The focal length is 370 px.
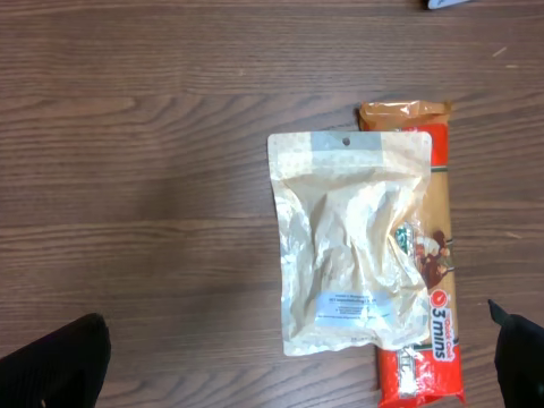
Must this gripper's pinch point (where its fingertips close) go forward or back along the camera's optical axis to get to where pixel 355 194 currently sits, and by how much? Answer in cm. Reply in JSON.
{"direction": "forward", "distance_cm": 25.1}

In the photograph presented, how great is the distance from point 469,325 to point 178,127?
385 mm

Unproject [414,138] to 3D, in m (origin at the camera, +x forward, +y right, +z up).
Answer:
(0.356, 0.142, 0.065)

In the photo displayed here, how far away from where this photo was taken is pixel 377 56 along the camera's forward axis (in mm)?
386

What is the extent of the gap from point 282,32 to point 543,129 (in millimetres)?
314

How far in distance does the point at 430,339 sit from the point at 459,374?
0.052 m

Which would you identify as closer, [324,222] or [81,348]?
[81,348]

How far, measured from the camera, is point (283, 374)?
39.1 cm

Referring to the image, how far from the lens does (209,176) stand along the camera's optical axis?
381 mm

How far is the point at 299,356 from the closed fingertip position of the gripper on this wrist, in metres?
0.324

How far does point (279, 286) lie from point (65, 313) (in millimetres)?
215

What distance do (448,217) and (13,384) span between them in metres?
0.377

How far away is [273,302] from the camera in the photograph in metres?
0.388

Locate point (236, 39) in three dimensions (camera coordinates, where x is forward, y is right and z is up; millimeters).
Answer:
(379, -36, 169)

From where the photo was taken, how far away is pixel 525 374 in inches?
2.99

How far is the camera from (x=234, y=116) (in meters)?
0.381

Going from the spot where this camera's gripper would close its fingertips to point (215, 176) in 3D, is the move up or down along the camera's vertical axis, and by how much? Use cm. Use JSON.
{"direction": "up", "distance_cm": 6.2}

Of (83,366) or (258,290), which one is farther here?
(258,290)

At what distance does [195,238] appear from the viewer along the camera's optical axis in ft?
1.255

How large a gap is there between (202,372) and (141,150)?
9.31 inches

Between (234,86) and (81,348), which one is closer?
(81,348)

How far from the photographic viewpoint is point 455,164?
393mm

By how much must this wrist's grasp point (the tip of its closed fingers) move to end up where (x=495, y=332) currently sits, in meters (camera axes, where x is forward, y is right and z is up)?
(-0.011, 0.048, 0.003)

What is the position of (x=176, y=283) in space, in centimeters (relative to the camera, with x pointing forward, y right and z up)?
(38.3, -9.7, -8.2)

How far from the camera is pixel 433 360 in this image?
1.192 ft
